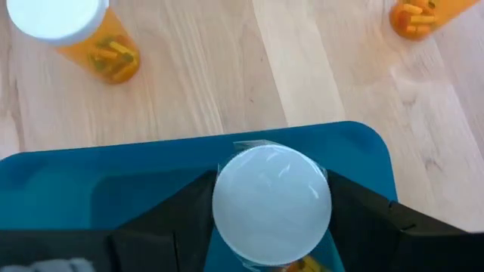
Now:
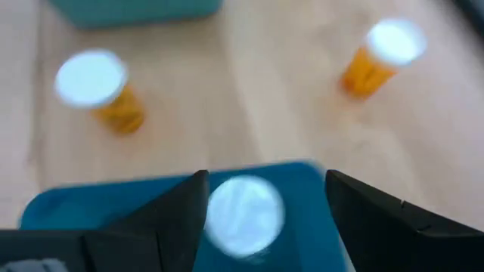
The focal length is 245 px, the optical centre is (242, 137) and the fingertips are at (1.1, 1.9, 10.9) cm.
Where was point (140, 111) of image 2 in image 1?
[134, 54]
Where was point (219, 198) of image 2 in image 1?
[238, 168]
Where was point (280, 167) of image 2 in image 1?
[318, 128]
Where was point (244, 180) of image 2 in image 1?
[271, 146]
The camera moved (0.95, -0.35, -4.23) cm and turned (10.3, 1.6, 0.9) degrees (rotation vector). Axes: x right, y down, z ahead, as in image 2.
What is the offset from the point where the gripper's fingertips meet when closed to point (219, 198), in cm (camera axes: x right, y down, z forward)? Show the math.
In image 1: (238, 168)
Lens distortion: small
Without the rotation = (238, 168) rotated by (-10.3, -1.6, -0.9) degrees = (232, 214)
Disparity in y = 214 - 198 = 16 px
Pixels from centre = 214 - 137 = 77 px
Depth = (focal length * move down - pixels from centre * move ahead) / disparity = (245 * (-0.35) - 77 * (-4.23)) / 16 = (-85.75 - (-325.71)) / 16 = 239.96 / 16 = 15.0 cm
Right of the camera = (x - centre x) * depth / focal length = (219 - 242) * 15.0 / 245 = -1.4 cm
Down from the camera = (y - centre y) * depth / focal length = (198 - 137) * 15.0 / 245 = 3.7 cm
From the fingertips = (right, down, depth) - fingertips = (-1.4, 3.7, 15.0) - (1.1, 1.9, 10.9) = (-2.5, 1.8, 4.1) cm
Between the fingers? no
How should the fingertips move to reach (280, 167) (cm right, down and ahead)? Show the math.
In image 1: (318, 128)
Lens distortion: small
Without the rotation = (318, 128) rotated by (-10.3, -1.6, -0.9) degrees = (311, 171)
Disparity in x = 311 - 280 = 31 px
Pixels from centre = 311 - 242 = 69 px
Depth = (focal length * move right - pixels from centre * move ahead) / disparity = (245 * 0.95 - 69 * (-4.23)) / 31 = (232.75 - (-291.87)) / 31 = 524.62 / 31 = 16.9 cm
Right of the camera = (x - centre x) * depth / focal length = (280 - 242) * 16.9 / 245 = 2.6 cm
Down from the camera = (y - centre y) * depth / focal length = (167 - 137) * 16.9 / 245 = 2.1 cm
From the fingertips = (right, down, depth) - fingertips = (2.6, 2.1, 16.9) - (1.1, 1.9, 10.9) = (1.5, 0.2, 6.0) cm
Between the fingers? no
